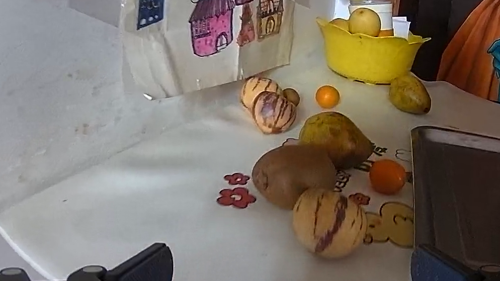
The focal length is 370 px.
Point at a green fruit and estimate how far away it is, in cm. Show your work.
Location: (409, 95)
Edges: (398, 76), (418, 114)
Apparent span = √((418 − 398)² + (114 − 76)²) = 43 px
Real span ≈ 6.5 cm
Distance from the camera = focal length × real span ÷ apparent span = 370 × 6.5 ÷ 43 = 55.9 cm
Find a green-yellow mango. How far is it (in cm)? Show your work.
Location: (335, 138)
Edges: (307, 119), (366, 158)
Apparent span = √((366 − 307)² + (158 − 119)²) = 71 px
Real span ≈ 6.8 cm
Distance from the camera = focal length × real span ÷ apparent span = 370 × 6.8 ÷ 71 = 35.4 cm
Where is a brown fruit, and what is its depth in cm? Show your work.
Location: (292, 176)
Edges: (258, 190), (330, 157)
Apparent span = √((330 − 258)² + (190 − 157)²) = 79 px
Real span ≈ 5.9 cm
Distance from the camera = focal length × real span ÷ apparent span = 370 × 5.9 ÷ 79 = 27.6 cm
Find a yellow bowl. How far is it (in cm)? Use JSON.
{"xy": [369, 55], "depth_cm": 60.7}
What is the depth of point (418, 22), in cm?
91.5
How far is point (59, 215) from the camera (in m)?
0.233
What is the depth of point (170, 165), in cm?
32.3
